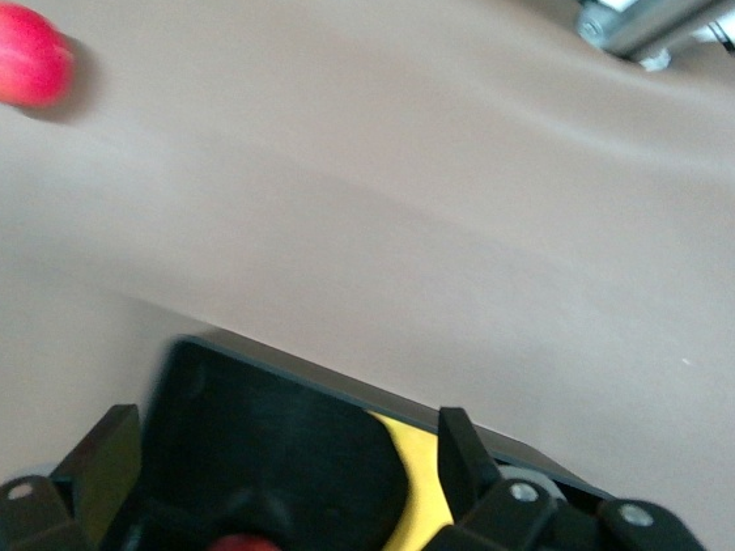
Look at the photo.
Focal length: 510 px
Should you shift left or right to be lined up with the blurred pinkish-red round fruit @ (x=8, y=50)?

left

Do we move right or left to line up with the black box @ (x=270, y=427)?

left

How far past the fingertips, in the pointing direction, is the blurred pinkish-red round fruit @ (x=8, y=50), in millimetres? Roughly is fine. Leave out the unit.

208

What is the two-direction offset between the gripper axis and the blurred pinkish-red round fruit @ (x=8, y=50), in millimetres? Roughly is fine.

212 to the left; 181 up

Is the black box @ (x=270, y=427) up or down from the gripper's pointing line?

down

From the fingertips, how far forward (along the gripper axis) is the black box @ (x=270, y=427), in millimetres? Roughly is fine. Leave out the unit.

244

